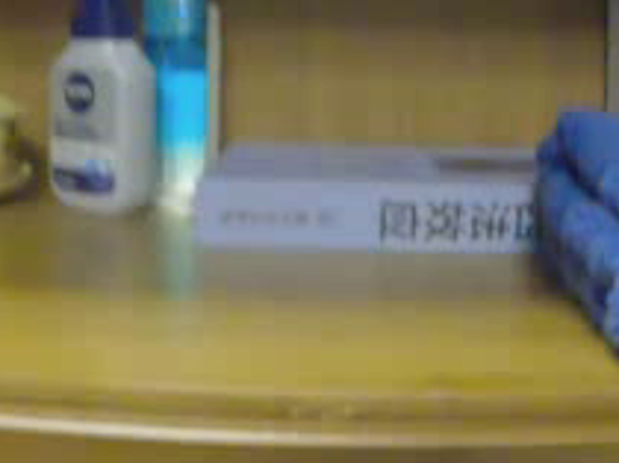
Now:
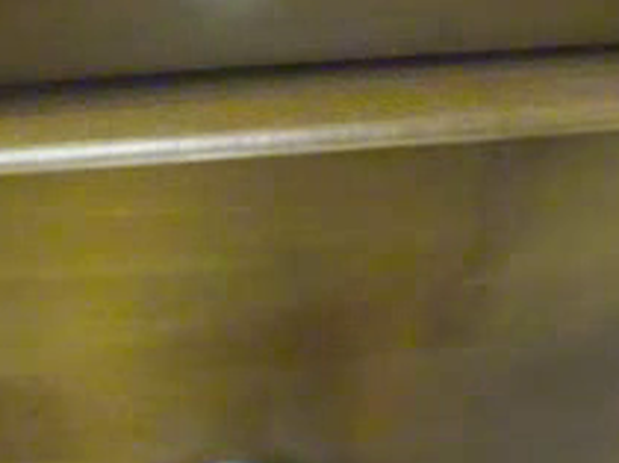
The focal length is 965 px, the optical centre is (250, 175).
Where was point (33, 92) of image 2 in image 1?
out of view
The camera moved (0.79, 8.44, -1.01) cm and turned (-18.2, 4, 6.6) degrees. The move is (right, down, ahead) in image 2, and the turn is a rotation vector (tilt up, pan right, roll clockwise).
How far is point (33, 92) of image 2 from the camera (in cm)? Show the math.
Match in image 1: out of view, so can't triangulate
Depth by eye ≈ 43.3 cm
